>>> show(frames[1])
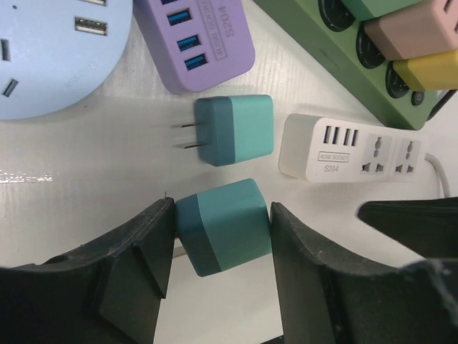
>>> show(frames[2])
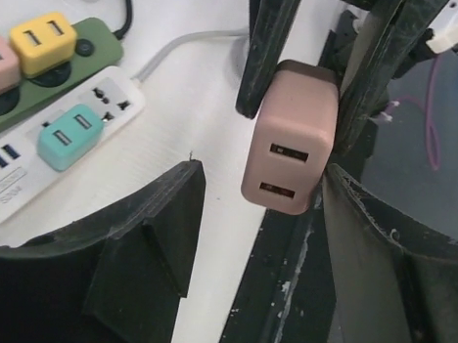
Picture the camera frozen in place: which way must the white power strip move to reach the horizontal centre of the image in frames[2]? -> right
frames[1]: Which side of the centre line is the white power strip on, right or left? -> right
